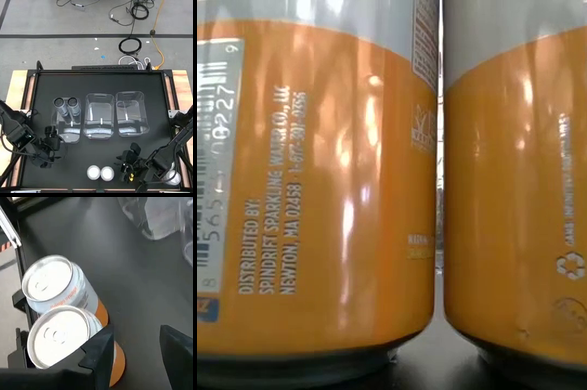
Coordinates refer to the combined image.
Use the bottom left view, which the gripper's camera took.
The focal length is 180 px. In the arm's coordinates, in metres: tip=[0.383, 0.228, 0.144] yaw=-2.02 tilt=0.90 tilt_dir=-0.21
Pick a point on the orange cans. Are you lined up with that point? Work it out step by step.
Orange cans: pixel (61, 334)
Going straight down, the gripper lands at: (161, 367)
Offset right in the picture: about -0.069 m
Offset up in the picture: about 0.010 m
Picture right, in the arm's axes = (cos(yaw), sin(yaw)) = (cos(-2.02), sin(-2.02)) = (-0.434, -0.901)
Picture up, in the arm's axes = (-sin(yaw), cos(yaw)) = (0.901, -0.434)
Move = offset right * picture right + offset up * picture up = -0.069 * (-0.434, -0.901) + 0.010 * (0.901, -0.434) = (0.039, 0.058) m
Goal = tip + move = (0.383, 0.228) + (0.039, 0.058) = (0.422, 0.286) m
Length of the move = sqrt(0.039^2 + 0.058^2) = 0.070 m
Lined up (within 0.02 m)? 0.070 >= 0.02, so no
